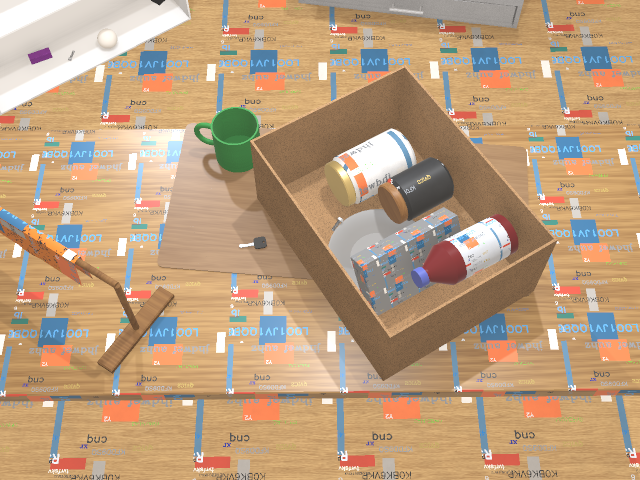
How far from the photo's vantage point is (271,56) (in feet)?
9.622

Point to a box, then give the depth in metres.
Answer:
(399, 259), 1.331 metres

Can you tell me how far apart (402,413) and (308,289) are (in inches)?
38.66

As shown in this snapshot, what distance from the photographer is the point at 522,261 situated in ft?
4.146

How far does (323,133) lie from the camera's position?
146.5cm

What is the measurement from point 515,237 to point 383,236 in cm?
23.6

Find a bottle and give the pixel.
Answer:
(468,252)

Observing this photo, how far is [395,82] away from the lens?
4.809 feet

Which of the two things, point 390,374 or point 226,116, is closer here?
point 390,374

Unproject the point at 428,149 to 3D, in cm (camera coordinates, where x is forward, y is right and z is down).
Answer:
(151.6, 19.1, -16.0)

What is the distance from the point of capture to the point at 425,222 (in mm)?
1358

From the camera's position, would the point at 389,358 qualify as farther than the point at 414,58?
No

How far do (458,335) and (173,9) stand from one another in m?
2.054

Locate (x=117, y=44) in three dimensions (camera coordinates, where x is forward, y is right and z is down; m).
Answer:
(2.955, -0.696, -0.672)

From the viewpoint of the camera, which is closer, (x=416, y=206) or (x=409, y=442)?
(x=416, y=206)

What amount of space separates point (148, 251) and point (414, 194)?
18.16 inches

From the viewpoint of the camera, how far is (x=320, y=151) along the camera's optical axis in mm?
1505

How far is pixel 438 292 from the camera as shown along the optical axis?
1421 mm

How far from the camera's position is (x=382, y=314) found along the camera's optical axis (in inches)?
55.16
